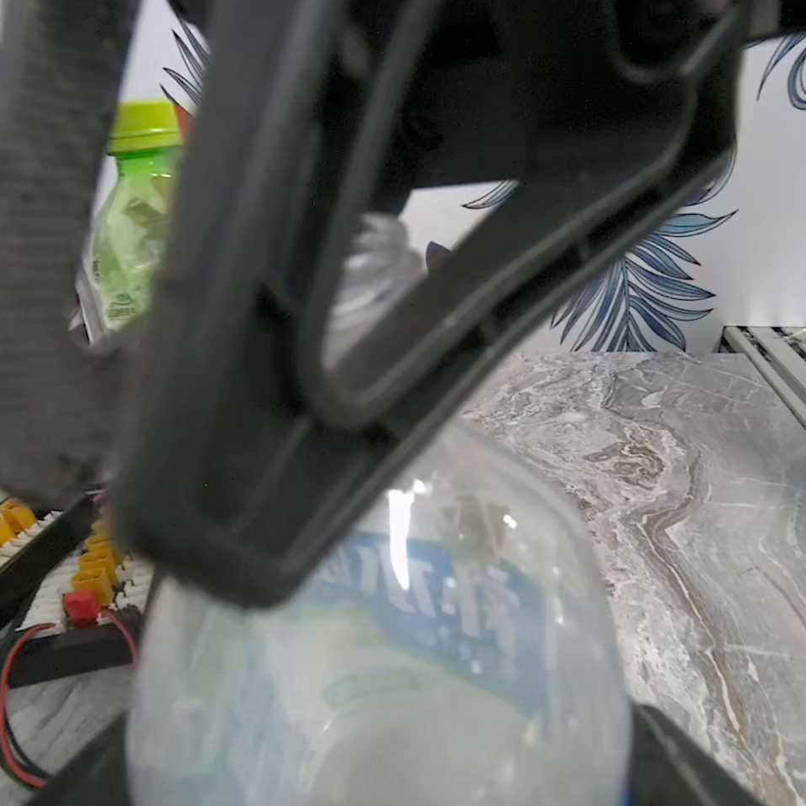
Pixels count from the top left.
Distance, please: fingertips to the green bottle near x=128, y=232. [inches]
Answer: Close to 8.5 inches.
